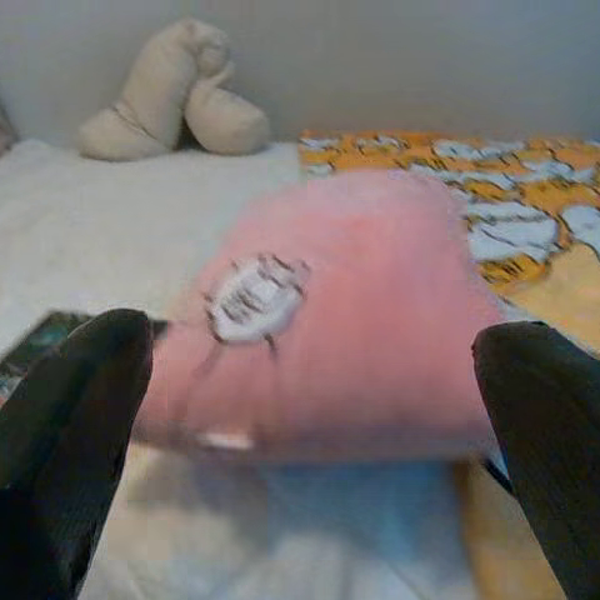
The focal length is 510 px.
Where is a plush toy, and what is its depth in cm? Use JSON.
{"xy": [183, 69], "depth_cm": 119.2}
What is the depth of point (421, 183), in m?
0.435
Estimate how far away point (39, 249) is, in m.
0.736
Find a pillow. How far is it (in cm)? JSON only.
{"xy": [321, 336], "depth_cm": 28.3}
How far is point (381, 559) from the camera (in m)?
0.332
